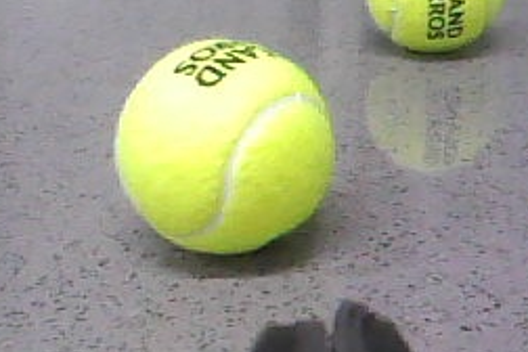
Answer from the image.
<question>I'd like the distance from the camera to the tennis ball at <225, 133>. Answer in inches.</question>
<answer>That's 11.7 in.</answer>
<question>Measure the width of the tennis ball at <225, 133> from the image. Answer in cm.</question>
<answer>About 6.8 cm across.</answer>
